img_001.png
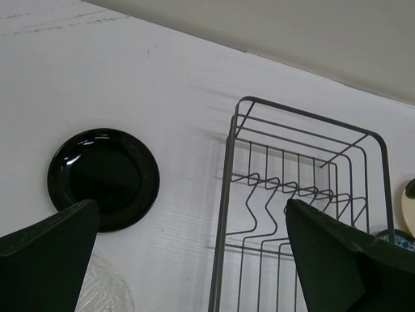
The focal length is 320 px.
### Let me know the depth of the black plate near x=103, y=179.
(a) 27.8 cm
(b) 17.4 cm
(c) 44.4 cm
c

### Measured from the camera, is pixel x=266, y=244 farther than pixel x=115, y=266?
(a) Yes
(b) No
a

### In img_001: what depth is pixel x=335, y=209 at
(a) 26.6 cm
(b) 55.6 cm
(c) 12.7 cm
b

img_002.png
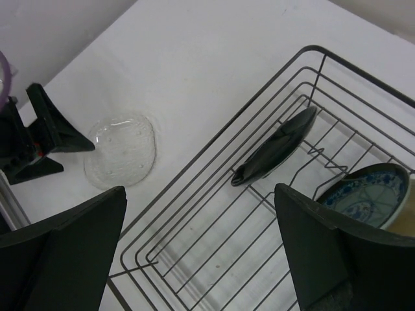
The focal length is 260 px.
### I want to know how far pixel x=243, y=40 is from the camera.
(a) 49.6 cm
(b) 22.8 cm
a

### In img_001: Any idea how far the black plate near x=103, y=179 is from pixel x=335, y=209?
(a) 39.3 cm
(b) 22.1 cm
a

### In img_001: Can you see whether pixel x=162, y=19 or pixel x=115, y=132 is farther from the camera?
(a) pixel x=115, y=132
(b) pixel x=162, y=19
b

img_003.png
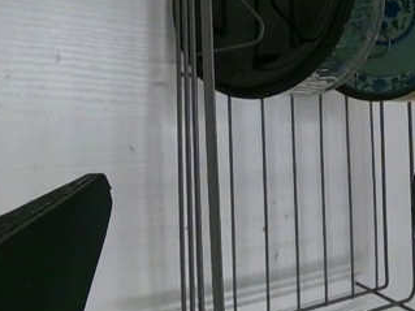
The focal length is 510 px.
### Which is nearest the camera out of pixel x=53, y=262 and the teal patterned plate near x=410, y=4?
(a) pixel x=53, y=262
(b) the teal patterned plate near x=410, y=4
a

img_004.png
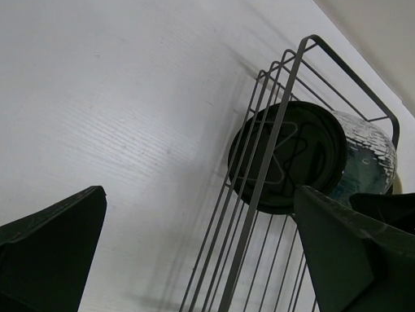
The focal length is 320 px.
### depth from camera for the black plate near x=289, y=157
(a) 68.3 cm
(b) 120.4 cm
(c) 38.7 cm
c

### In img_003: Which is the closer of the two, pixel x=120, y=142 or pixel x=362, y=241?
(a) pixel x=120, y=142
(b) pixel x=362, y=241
a

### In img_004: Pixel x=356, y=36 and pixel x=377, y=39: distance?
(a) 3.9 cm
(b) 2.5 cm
a

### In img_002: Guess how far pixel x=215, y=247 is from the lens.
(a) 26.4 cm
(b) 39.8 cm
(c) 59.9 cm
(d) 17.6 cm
b

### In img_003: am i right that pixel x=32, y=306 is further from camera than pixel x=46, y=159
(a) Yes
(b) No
b

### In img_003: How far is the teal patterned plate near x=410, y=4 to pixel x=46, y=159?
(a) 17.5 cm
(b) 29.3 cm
b

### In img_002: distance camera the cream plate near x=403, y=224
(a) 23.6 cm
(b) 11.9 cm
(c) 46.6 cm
a

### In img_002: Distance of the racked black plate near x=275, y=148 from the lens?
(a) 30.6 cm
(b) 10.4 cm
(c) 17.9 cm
a

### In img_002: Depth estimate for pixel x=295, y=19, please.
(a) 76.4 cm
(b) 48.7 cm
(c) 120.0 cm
b

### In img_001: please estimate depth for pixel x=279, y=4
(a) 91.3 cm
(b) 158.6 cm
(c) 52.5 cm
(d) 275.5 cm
c

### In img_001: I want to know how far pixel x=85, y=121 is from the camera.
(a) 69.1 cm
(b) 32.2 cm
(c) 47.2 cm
c

